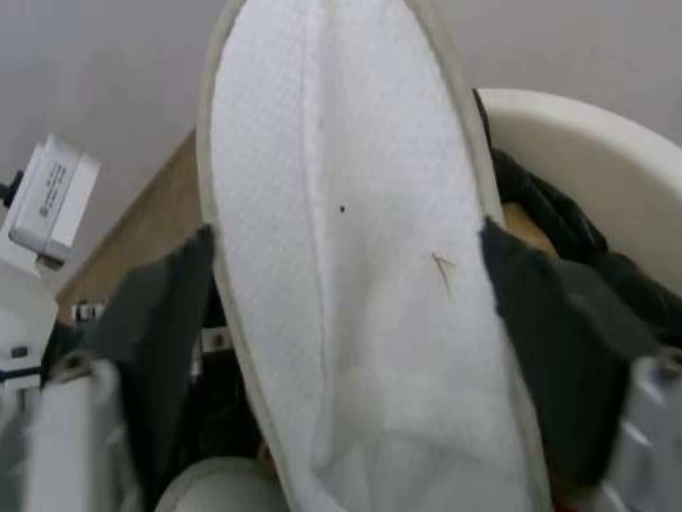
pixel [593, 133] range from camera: 0.183 meters
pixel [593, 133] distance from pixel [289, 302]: 0.131 meters
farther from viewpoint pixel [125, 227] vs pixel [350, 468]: pixel [125, 227]
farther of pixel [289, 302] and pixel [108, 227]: pixel [108, 227]
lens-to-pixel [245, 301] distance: 0.171 meters
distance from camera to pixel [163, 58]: 0.776 meters
